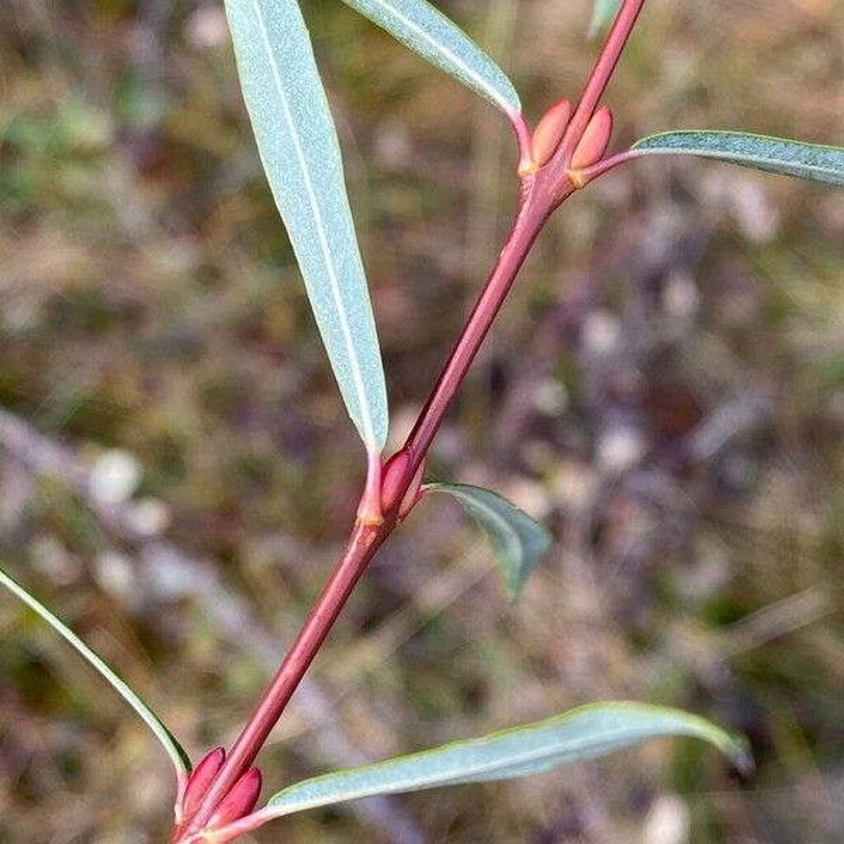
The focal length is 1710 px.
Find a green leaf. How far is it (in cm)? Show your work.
Position in the image: (508, 753)
Edges: (267, 803), (740, 740)
Size in pixels = sqrt((740 - 267)**2 + (803 - 740)**2) = 477 px
Actual size ~ 4.2 cm
Depth = focal length * actual size / size in pixels = 1710 * 4.2 / 477 = 15.1 cm
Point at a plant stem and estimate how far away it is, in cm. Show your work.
Position in the image: (291, 668)
Edges: (182, 840), (393, 519)
Size in pixels = sqrt((393 - 182)**2 + (840 - 519)**2) = 384 px
Actual size ~ 3.4 cm
Depth = focal length * actual size / size in pixels = 1710 * 3.4 / 384 = 15.1 cm
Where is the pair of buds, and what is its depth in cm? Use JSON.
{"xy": [557, 130], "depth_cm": 15.3}
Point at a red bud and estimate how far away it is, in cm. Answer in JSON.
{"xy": [550, 131], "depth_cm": 15.3}
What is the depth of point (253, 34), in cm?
14.8
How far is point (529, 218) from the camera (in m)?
0.150
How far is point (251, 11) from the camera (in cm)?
14.8
